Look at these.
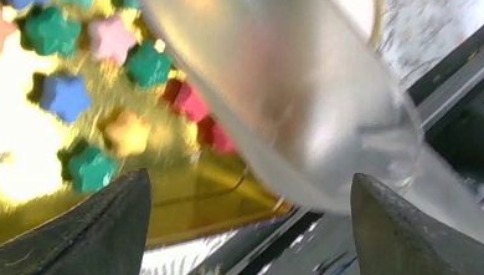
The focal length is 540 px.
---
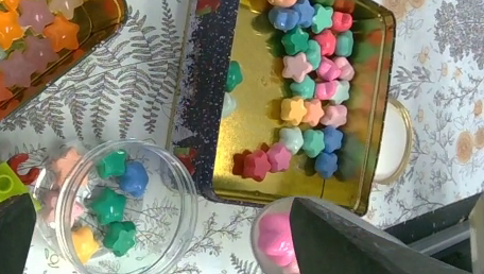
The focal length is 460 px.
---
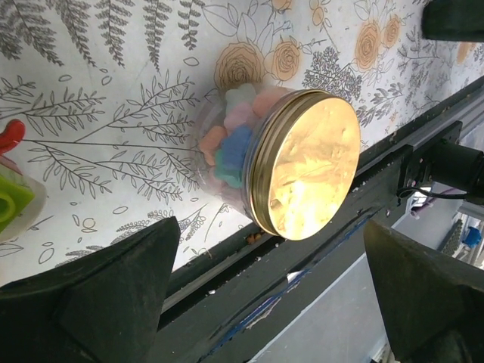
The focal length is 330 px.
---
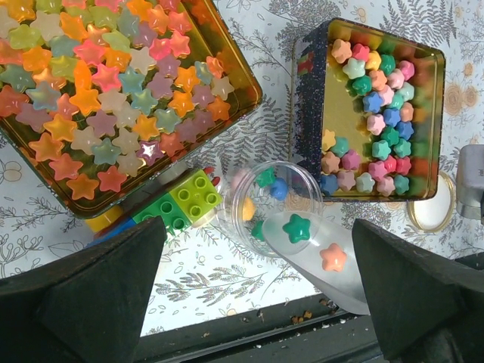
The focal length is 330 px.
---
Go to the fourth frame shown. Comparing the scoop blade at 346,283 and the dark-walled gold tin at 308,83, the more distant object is the dark-walled gold tin.
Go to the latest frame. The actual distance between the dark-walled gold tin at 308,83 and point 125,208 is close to 203 millimetres.
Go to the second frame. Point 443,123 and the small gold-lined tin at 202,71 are 371 millimetres apart.
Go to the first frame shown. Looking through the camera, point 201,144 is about 316 millimetres away.
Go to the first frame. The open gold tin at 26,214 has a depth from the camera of 261 millimetres.
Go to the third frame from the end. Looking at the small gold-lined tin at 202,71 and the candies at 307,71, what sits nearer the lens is the small gold-lined tin.
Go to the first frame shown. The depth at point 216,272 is 373 millimetres.
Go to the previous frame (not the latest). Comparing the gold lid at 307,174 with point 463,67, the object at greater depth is point 463,67.
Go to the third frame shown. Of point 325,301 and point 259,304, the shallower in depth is point 259,304.
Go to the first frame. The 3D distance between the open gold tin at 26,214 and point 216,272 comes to 152 millimetres.
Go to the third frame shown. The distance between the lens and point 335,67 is 262 millimetres.
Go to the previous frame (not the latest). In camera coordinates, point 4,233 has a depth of 152 millimetres.
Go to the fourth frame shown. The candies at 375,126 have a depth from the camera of 364 millimetres.
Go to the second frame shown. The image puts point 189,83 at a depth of 315 millimetres.
